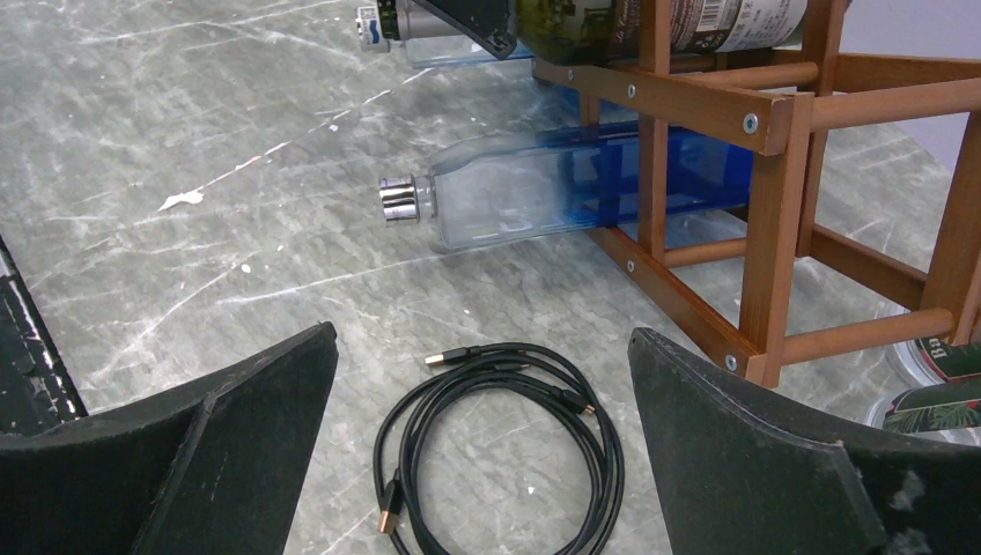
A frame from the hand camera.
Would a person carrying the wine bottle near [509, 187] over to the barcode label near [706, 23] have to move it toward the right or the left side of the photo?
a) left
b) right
b
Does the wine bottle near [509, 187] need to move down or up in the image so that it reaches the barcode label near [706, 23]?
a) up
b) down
a
